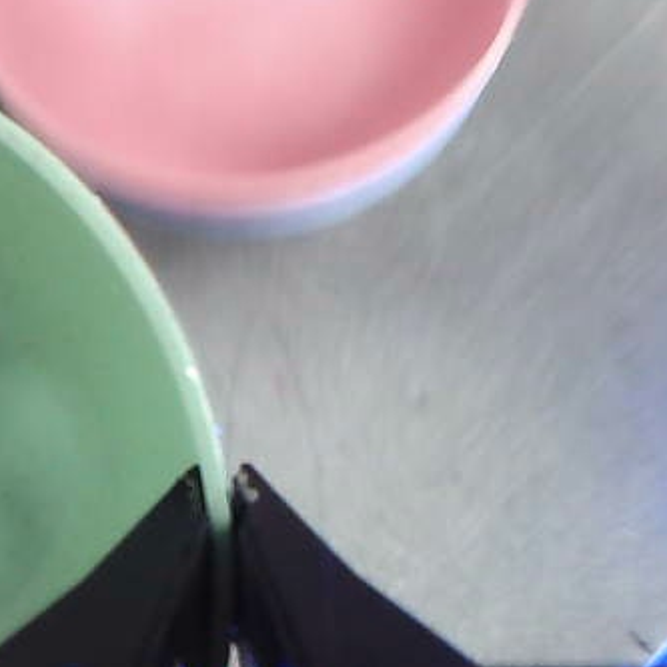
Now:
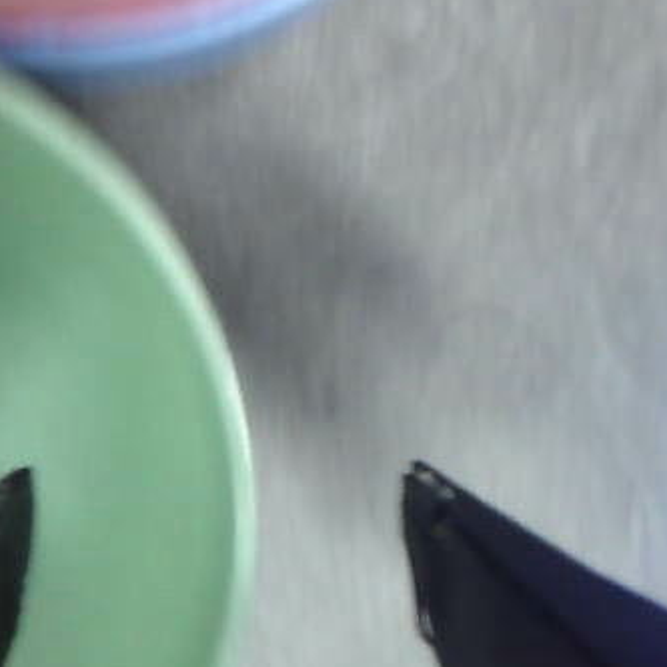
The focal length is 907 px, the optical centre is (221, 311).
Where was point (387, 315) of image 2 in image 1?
[456, 342]
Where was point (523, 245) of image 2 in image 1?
[546, 291]
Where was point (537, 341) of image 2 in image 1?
[559, 355]
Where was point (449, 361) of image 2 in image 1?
[499, 370]
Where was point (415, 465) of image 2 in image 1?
on the gripper
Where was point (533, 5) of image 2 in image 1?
[546, 131]
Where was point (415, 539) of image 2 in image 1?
on the gripper
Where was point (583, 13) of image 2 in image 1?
[581, 134]
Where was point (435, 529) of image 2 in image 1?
on the gripper
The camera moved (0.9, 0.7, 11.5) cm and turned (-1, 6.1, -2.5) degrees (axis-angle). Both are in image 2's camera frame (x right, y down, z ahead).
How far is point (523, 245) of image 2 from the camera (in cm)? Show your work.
Same point in image 1: (546, 291)
Lens distortion: small
With the camera's turn undone = (546, 291) rotated by (1, -6.1, 2.5) degrees = (442, 288)
Shift in x = 442 - 523 = -81 px
Pixels from centre = 442 - 221 = 221 px
Depth = (focal length × move right - pixels from centre × move ahead) / shift = (907 × 0.9 - 221 × 11.5) / (-81) = (816.3 - 2541.5) / (-81) = -1725.2 / (-81) = 21.3 cm
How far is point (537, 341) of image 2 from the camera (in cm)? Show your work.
Same point in image 1: (559, 355)
Lens distortion: small
With the camera's turn undone = (559, 355) rotated by (1, -6.1, 2.5) degrees = (451, 350)
Shift in x = 451 - 537 = -86 px
Pixels from centre = 451 - 221 = 230 px
Depth = (focal length × move right - pixels from centre × move ahead) / shift = (907 × 0.9 - 230 × 11.5) / (-86) = (816.3 - 2645) / (-86) = -1828.7 / (-86) = 21.3 cm
